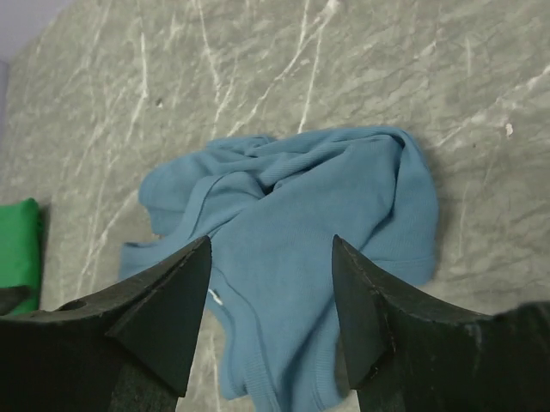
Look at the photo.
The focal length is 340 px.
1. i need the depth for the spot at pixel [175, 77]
0.406 metres
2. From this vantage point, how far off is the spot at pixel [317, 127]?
0.289 metres
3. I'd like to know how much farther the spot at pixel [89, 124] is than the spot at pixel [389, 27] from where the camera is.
0.235 metres
